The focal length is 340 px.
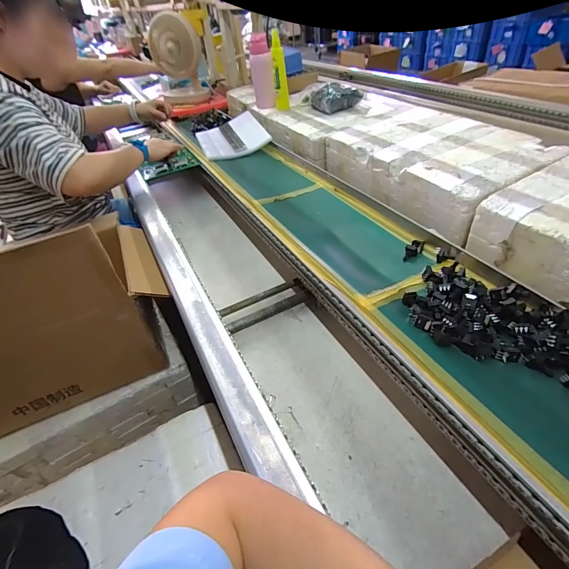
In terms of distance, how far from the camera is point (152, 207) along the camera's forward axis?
0.803 metres

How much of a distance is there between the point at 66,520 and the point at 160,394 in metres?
0.262

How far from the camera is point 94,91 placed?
2.017 metres

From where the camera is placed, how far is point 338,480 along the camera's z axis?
1.410 feet

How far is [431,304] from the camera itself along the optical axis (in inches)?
18.40

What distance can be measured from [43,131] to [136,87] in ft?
5.093

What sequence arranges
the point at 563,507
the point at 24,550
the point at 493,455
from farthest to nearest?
the point at 24,550
the point at 493,455
the point at 563,507

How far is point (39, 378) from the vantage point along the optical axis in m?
0.632

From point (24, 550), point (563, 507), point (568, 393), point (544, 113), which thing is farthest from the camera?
point (544, 113)

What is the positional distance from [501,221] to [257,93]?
0.963 metres

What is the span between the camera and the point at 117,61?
154.4 centimetres

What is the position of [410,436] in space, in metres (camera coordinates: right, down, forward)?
(0.168, 0.203, 0.459)

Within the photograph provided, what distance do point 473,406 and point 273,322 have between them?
0.364m

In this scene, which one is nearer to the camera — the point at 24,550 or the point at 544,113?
the point at 24,550

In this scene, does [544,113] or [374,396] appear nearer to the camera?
[374,396]

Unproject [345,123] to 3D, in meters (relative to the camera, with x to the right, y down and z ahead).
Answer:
(0.171, -0.447, 0.958)

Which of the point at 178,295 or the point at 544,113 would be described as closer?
the point at 178,295

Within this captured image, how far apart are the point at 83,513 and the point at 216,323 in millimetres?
387

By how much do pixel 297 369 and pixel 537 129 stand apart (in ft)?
3.152

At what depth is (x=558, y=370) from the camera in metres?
0.386

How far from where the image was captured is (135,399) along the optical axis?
730mm

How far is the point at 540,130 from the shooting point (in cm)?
93.5

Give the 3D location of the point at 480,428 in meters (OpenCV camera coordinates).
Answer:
(0.201, 0.148, 0.354)
